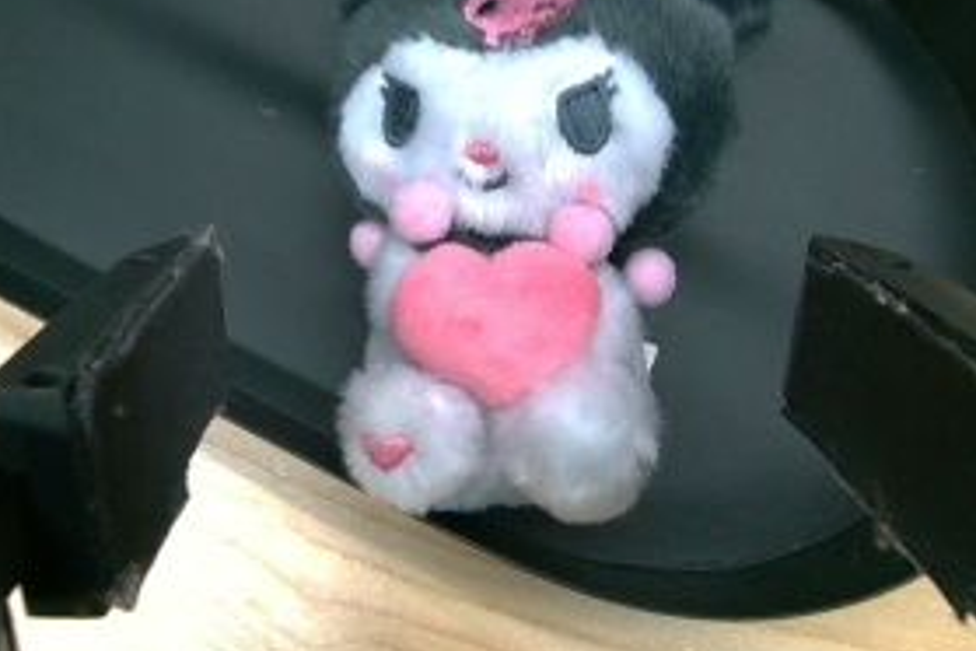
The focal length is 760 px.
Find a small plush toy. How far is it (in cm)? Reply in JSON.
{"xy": [533, 110], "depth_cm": 12.0}
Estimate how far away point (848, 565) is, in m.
0.142
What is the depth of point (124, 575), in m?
0.070
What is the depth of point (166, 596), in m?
0.154
